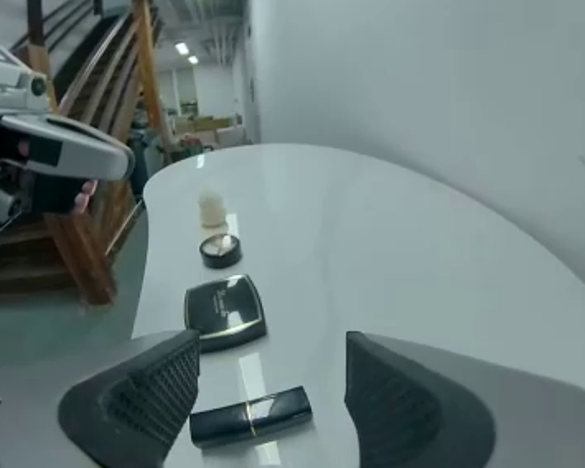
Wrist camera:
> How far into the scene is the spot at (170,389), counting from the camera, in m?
0.090
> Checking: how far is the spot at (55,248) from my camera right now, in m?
1.272
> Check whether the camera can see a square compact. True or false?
true
